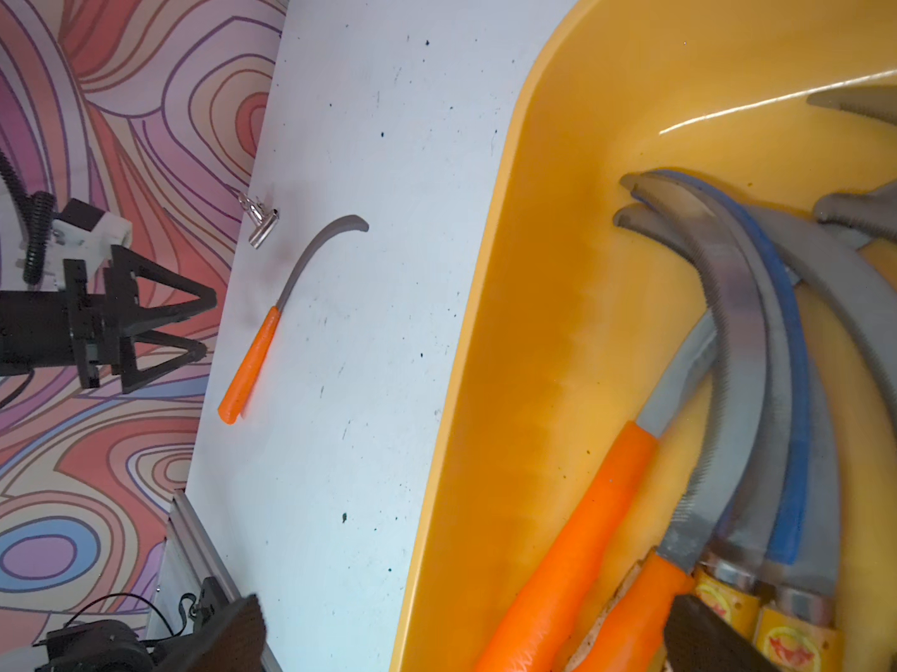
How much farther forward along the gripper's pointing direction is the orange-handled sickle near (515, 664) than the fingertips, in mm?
Still 53 mm.

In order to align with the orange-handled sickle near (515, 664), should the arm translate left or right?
The orange-handled sickle near (515, 664)? right.

